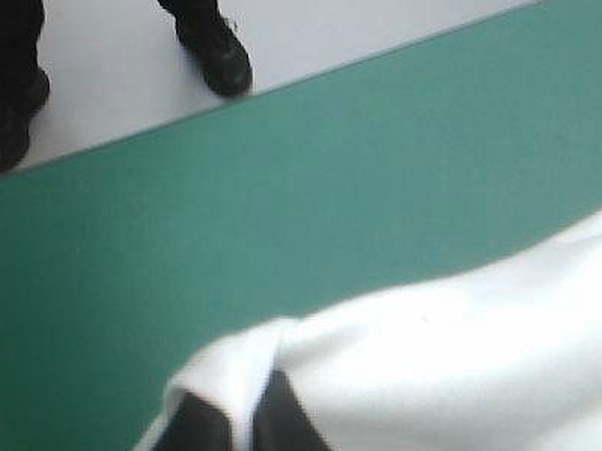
When point (x=212, y=179) and point (x=82, y=5) are compared by camera distance, the farther is point (x=82, y=5).
The depth of point (x=369, y=44) exceeds that of point (x=322, y=301) by 109.9 centimetres.
The scene depth at point (x=38, y=221) is 57.3 centimetres.
Measured from the camera, point (x=133, y=287) is 54.0 centimetres away.
In camera coordinates, point (x=420, y=178) has a depth of 58.7 centimetres.
Point (x=38, y=221) and point (x=212, y=179) are 14.2 centimetres apart.
The distance separating point (x=369, y=44) and point (x=133, y=287) is roughly 120.6 centimetres.
